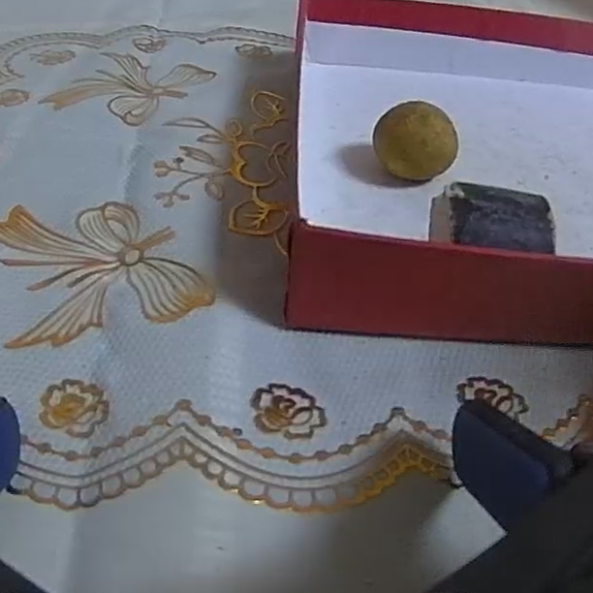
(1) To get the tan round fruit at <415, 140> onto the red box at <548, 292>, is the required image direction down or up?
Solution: down
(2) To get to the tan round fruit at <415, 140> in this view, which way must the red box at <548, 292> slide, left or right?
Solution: left
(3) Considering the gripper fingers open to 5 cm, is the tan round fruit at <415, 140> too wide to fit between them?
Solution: no
